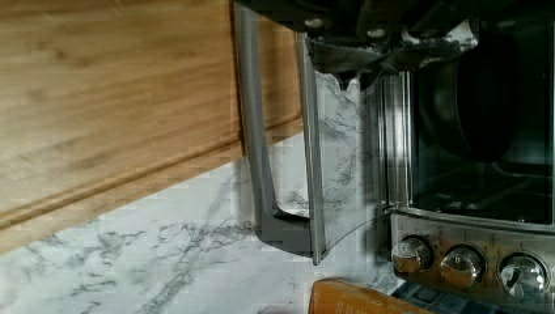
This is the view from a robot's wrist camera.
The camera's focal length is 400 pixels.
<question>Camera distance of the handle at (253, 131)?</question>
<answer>33.5 cm</answer>
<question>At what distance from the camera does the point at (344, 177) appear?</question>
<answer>45.7 cm</answer>
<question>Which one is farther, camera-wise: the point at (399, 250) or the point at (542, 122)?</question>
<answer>the point at (542, 122)</answer>
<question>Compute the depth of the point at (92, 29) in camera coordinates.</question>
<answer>27.2 cm</answer>
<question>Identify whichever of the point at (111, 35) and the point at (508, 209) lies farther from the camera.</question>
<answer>the point at (508, 209)</answer>
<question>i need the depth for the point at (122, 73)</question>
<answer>28.4 cm</answer>
